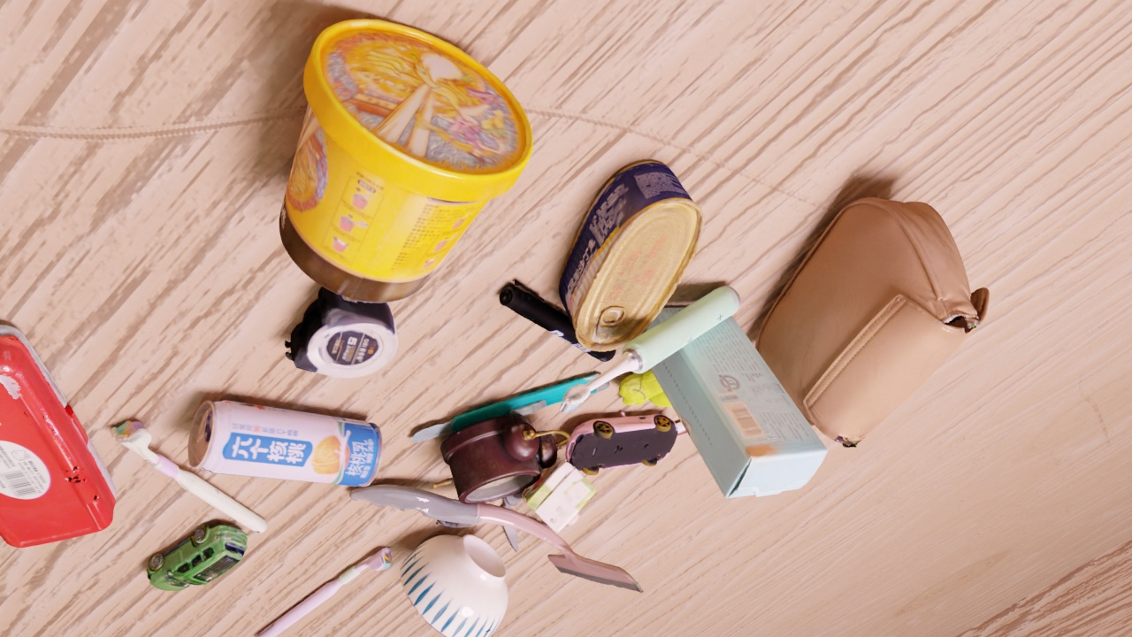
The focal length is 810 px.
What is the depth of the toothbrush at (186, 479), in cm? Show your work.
Opposite edges: (118, 423), (263, 532)
Real size parallel to the image plane ~ 14.6 cm
Apparent size = sqrt((263 - 118)**2 + (532 - 423)**2) = 181 px
Distance = focal length * real size / apparent size = 810 * 14.6 / 181 = 65.3 cm
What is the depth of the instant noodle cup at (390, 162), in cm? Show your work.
Opposite edges: (378, 19), (378, 303)
Real size parallel to the image plane ~ 15.5 cm
Apparent size = 303 - 19 = 284 px
Distance = focal length * real size / apparent size = 810 * 15.5 / 284 = 44.2 cm
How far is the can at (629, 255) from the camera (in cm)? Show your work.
Opposite edges: (672, 171), (581, 344)
Real size parallel to the image plane ~ 14.5 cm
Apparent size = sqrt((672 - 581)**2 + (344 - 171)**2) = 195 px
Distance = focal length * real size / apparent size = 810 * 14.5 / 195 = 60.2 cm
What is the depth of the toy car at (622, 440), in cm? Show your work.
Opposite edges: (564, 449), (681, 431)
Real size parallel to the image plane ~ 11.6 cm
Apparent size = sqrt((681 - 564)**2 + (449 - 431)**2) = 118 px
Distance = focal length * real size / apparent size = 810 * 11.6 / 118 = 79.6 cm
